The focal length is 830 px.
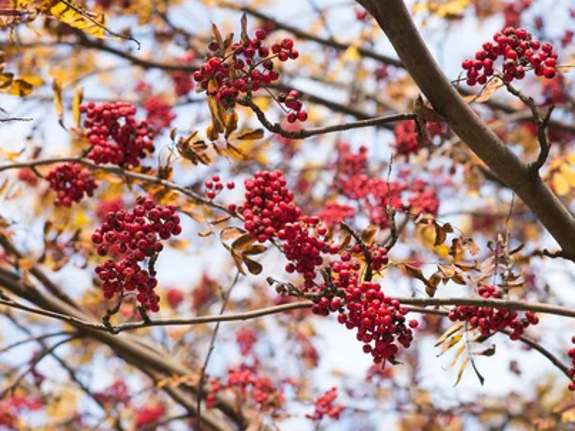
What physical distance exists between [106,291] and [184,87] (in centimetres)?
393

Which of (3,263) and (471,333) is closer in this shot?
(471,333)

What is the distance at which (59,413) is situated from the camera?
22.4 feet

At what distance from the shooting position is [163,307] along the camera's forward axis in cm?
726

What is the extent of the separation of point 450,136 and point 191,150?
227 centimetres

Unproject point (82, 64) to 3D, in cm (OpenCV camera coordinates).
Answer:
(-158, -116, 636)

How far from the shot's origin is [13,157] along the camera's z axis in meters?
3.73

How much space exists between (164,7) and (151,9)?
0.22 m

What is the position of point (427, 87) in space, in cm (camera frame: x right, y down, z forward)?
(38, -35, 224)

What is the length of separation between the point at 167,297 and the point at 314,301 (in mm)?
5487

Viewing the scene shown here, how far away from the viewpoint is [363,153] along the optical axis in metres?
4.91

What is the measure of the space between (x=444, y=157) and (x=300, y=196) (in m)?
1.62

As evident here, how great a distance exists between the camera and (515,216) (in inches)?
263

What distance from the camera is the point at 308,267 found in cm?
244

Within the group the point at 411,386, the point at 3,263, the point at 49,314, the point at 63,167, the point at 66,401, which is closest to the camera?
the point at 49,314

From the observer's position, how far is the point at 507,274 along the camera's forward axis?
2.51 meters

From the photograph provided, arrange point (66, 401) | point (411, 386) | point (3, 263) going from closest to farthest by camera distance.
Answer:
point (3, 263) < point (411, 386) < point (66, 401)

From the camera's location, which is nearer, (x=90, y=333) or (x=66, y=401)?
(x=90, y=333)

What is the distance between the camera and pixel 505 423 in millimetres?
5867

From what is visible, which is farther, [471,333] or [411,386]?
[411,386]

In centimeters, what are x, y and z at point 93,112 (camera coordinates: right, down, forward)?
(-81, -43, 344)

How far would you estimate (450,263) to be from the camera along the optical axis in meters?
2.59

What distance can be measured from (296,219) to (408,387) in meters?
3.25
